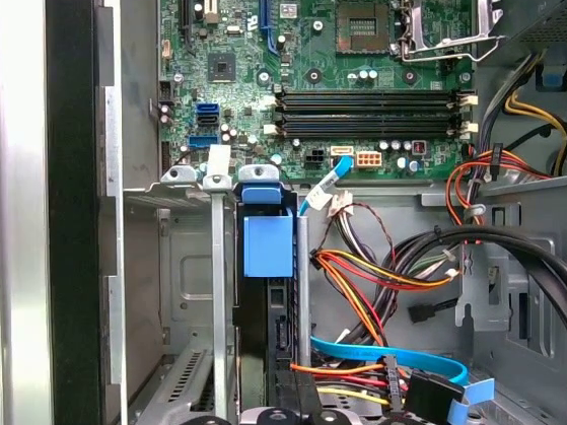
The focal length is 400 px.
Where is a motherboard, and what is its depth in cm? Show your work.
Location: (286, 73)
Edges: (159, 83), (470, 83)
Size in the image = 470 - 159 = 311 px
Real size: about 24.4 cm
Depth = focal length * real size / size in the image = 400 * 24.4 / 311 = 31.4 cm
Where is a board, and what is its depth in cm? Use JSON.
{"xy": [300, 7], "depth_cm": 31.5}
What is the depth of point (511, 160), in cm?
27.9
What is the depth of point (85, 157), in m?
0.157
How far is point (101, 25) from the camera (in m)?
0.160
